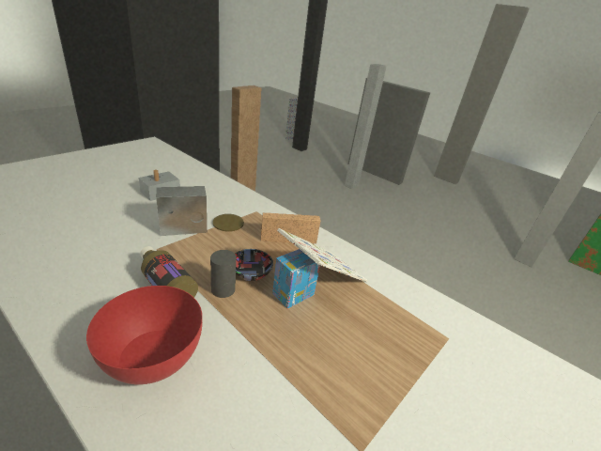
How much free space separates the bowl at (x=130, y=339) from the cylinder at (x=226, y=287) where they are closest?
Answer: 85 millimetres
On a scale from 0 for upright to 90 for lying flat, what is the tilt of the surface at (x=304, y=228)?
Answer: 0°
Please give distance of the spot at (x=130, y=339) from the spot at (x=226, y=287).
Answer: 197 millimetres
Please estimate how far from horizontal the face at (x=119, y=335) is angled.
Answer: 57°
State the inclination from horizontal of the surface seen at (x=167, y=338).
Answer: 0°
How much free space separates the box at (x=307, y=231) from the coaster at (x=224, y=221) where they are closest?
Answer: 64 millimetres
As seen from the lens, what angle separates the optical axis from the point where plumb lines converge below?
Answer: 58°
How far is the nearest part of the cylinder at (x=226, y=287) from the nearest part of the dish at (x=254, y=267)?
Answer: 9 millimetres
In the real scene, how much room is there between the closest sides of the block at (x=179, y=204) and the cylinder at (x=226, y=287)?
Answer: 196 millimetres
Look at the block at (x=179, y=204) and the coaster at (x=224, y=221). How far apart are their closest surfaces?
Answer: 18 millimetres
